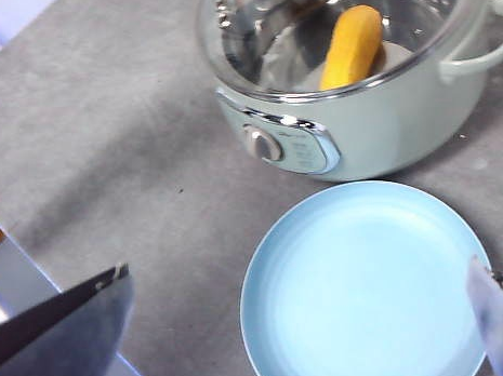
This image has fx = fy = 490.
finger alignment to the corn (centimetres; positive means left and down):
-4.2, -2.9
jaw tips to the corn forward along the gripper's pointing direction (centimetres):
32.4
